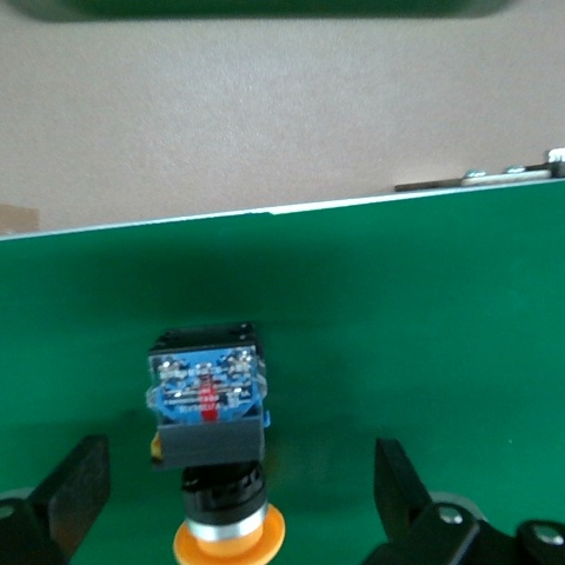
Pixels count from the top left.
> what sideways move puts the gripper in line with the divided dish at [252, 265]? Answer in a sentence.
I'd need a view that shows the divided dish, and this one doesn't.
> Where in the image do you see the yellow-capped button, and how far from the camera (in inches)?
[210, 430], 5.4 inches
